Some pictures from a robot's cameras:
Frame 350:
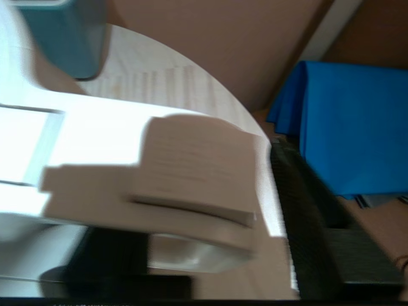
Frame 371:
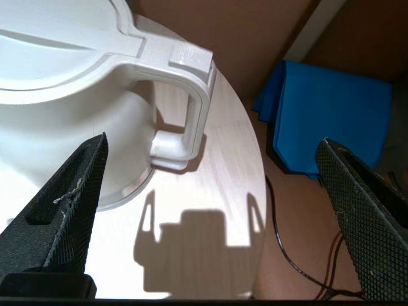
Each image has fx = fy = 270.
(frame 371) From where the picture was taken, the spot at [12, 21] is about 149 millimetres away.
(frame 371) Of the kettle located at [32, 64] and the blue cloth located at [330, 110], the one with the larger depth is the blue cloth.
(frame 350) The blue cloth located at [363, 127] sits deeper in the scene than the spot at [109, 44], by 194 millimetres.
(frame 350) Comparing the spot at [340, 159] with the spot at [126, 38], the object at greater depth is the spot at [340, 159].
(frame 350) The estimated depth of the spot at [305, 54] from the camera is 545 millimetres.
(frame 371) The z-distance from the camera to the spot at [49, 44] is 147 millimetres.
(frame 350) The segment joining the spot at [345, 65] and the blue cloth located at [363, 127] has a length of 122 millimetres.
